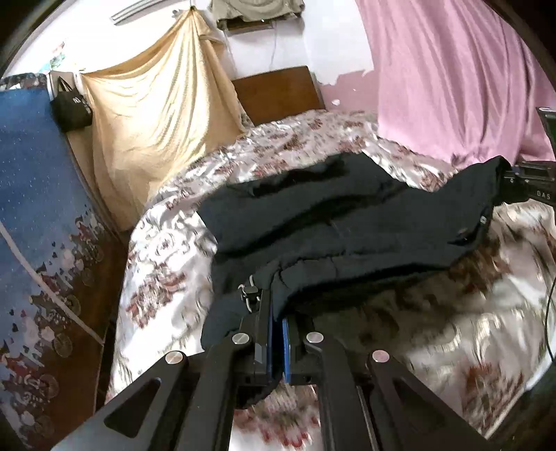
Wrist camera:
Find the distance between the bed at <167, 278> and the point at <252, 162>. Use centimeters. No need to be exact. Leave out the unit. 63
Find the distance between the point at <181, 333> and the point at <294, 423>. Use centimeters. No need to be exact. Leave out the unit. 21
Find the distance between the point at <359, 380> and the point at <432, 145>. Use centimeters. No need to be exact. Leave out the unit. 93
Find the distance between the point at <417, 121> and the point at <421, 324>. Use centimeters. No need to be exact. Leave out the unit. 91
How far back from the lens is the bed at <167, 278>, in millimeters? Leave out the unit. 397
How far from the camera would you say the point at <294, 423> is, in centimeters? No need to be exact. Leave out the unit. 17
